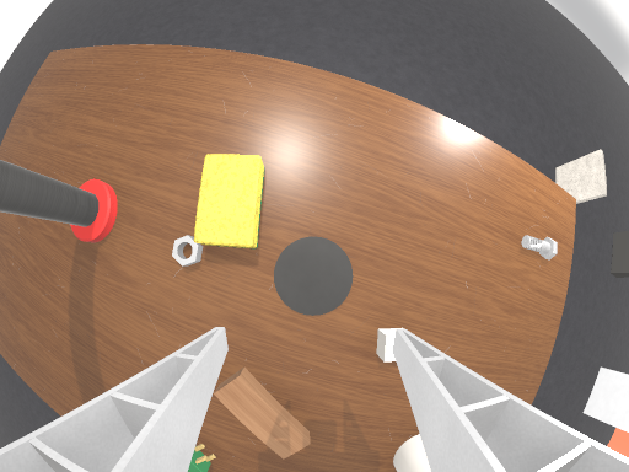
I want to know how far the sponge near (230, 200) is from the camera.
27.5 cm
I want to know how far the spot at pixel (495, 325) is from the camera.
31.8 cm
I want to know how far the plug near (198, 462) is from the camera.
24.8 cm
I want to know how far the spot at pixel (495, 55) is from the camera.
144.1 cm
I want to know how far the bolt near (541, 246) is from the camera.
31.0 cm
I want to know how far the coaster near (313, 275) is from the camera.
30.8 cm
